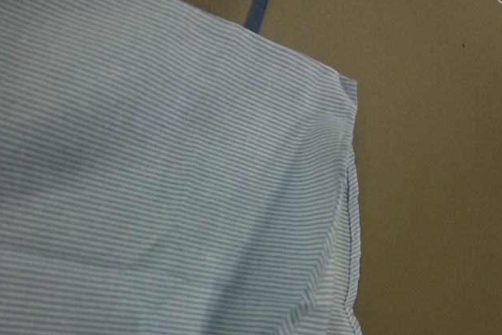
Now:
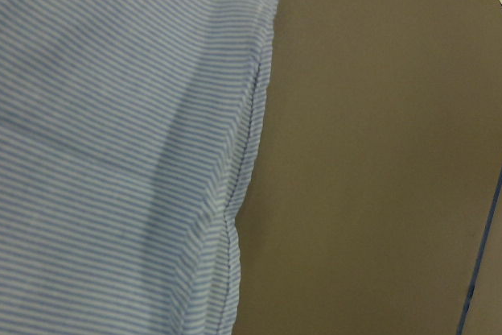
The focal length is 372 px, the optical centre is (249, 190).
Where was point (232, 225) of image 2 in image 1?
[352, 314]
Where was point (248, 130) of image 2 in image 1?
[349, 234]
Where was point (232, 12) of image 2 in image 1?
[319, 147]
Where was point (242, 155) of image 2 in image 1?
[349, 257]
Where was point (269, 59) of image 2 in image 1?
[354, 175]
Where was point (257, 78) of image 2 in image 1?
[348, 192]
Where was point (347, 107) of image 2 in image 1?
[423, 186]
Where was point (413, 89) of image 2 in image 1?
[476, 150]
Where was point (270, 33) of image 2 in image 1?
[351, 154]
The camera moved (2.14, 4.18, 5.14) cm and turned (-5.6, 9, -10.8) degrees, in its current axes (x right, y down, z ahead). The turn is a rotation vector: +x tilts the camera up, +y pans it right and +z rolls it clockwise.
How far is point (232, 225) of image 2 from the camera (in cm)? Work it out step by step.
Match in image 1: (352, 314)
Lens distortion: small
With the camera's turn undone = (352, 314) rotated by (5.6, -9, 10.8) degrees = (269, 283)
Parallax in y = 283 − 225 = 58 px
Pixels from centre = 283 − 190 = 93 px
Depth = (focal length × move down − pixels from centre × move ahead) / parallax = (372 × 4.18 − 93 × 5.14) / 58 = (1554.96 − 478.02) / 58 = 1076.94 / 58 = 18.6 cm
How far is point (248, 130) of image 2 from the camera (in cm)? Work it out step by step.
Match in image 1: (349, 234)
Lens distortion: small
With the camera's turn undone = (349, 234) rotated by (5.6, -9, 10.8) degrees = (282, 209)
Parallax in y = 209 − 130 = 79 px
Pixels from centre = 209 − 190 = 19 px
Depth = (focal length × move down − pixels from centre × move ahead) / parallax = (372 × 4.18 − 19 × 5.14) / 79 = (1554.96 − 97.66) / 79 = 1457.3 / 79 = 18.4 cm
